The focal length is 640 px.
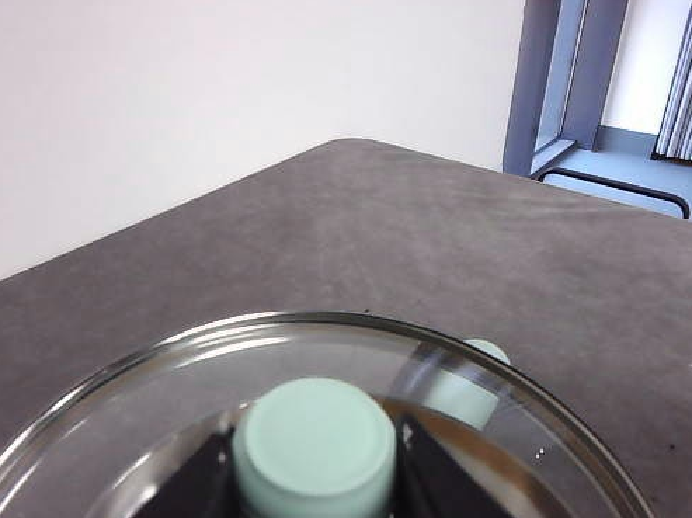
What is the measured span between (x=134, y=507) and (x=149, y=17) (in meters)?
0.566

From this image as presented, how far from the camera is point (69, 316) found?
52.2cm

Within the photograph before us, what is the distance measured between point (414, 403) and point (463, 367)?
19 mm

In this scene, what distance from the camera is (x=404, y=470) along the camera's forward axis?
99mm

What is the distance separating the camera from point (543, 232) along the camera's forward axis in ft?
2.238

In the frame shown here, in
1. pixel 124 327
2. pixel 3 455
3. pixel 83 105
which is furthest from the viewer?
pixel 83 105

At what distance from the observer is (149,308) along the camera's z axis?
53.8cm

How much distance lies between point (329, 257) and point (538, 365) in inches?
8.93

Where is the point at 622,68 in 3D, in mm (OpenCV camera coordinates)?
(1247, -861, 3003)

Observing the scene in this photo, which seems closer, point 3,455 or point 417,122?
point 3,455

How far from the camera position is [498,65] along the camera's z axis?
1.250 metres

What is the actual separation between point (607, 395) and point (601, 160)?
2817 millimetres

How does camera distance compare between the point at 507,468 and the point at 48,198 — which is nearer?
the point at 507,468

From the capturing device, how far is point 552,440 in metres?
0.159

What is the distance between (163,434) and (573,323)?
0.446 meters

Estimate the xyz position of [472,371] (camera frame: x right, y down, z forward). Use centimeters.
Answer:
(3.4, 3.1, 17.4)

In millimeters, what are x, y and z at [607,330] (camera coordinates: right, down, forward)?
(213, 59, 531)

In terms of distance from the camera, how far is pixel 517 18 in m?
1.246

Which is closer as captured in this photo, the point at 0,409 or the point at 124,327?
the point at 0,409

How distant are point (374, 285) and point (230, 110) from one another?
293mm

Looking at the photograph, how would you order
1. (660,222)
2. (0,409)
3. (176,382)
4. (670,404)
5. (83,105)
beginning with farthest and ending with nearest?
(660,222) > (83,105) > (670,404) > (0,409) > (176,382)

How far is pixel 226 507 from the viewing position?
95 mm

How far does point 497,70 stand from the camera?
1.260 meters
